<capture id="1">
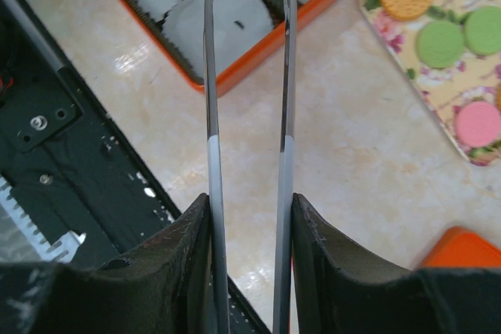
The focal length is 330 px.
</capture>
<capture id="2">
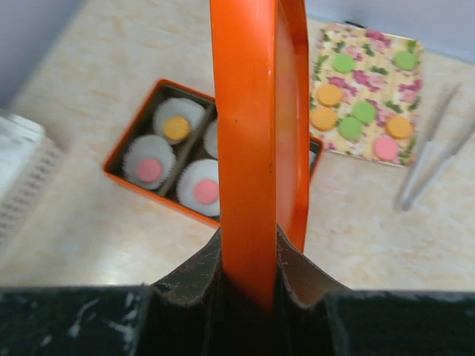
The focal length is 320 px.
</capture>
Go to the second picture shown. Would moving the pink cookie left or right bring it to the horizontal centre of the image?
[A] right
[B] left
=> B
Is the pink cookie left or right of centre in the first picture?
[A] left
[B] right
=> B
